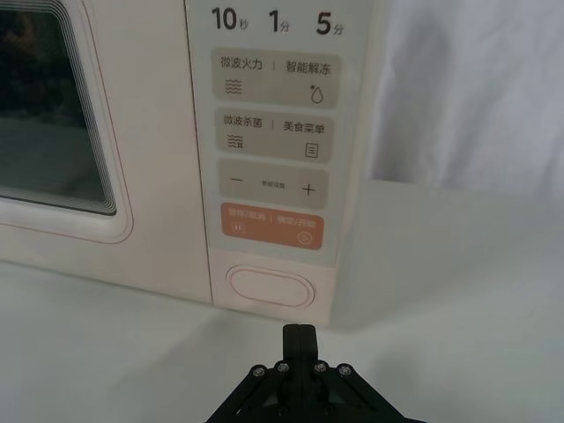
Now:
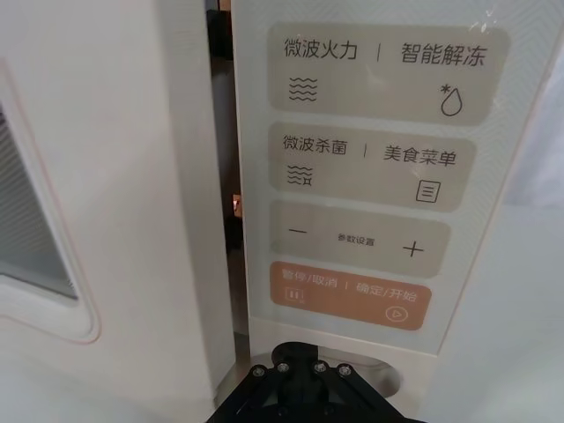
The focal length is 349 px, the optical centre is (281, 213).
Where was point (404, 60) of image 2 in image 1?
[288, 70]
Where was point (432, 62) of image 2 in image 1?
[303, 71]
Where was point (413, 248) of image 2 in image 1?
[308, 189]
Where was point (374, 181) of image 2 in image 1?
[280, 144]
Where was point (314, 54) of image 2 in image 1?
[238, 65]
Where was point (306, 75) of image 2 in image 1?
[234, 78]
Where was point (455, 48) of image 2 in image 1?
[314, 64]
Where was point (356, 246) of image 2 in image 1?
[274, 189]
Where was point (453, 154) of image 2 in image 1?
[322, 126]
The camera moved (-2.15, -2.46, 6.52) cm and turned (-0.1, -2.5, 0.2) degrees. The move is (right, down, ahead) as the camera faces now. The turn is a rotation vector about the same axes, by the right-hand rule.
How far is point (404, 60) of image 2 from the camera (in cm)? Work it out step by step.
In image 1: (288, 70)
Lens distortion: small
Without the rotation = (288, 70) rotated by (0.1, 2.5, -0.2) degrees = (303, 69)
Disparity in x = 303 - 404 = -101 px
Pixels from centre = 303 - 281 = 22 px
Depth = (focal length * move right - pixels from centre * move ahead) / disparity = (349 * (-2.15) - 22 * 6.52) / (-101) = (-750.35 - 143.44) / (-101) = -893.79 / (-101) = 8.8 cm
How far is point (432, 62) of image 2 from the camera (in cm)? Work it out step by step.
In image 1: (303, 71)
Lens distortion: small
Without the rotation = (303, 71) rotated by (0.1, 2.5, -0.2) degrees = (318, 70)
Disparity in x = 318 - 432 = -114 px
Pixels from centre = 318 - 281 = 37 px
Depth = (focal length * move right - pixels from centre * move ahead) / disparity = (349 * (-2.15) - 37 * 6.52) / (-114) = (-750.35 - 241.24) / (-114) = -991.59 / (-114) = 8.7 cm
